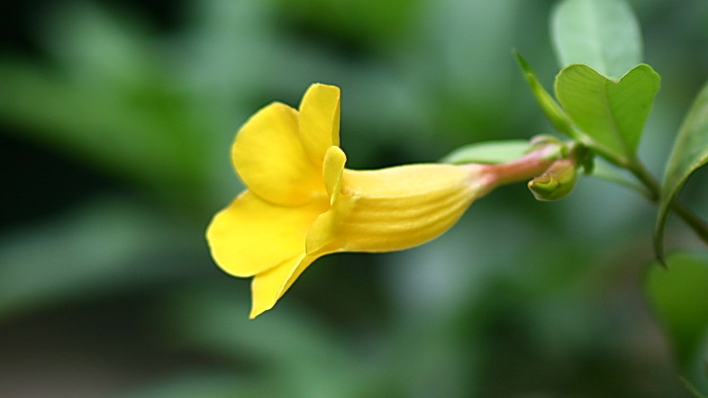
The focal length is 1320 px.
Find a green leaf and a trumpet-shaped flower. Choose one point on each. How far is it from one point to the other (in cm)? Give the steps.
Green leaf: at (689, 301), depth ≈ 31.0 cm
Trumpet-shaped flower: at (328, 197), depth ≈ 25.5 cm
Offset across the image ≈ 8.2 cm
Depth offset = 31.0 - 25.5 = 5.5 cm
Distance = sqrt(offset across the image^2 + depth offset^2) = sqrt(8.2^2 + 5.5^2) = 9.9 cm
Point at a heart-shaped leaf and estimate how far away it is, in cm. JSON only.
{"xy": [608, 106], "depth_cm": 24.7}
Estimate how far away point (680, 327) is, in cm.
30.9
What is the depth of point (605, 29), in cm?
27.1
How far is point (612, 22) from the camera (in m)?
0.272
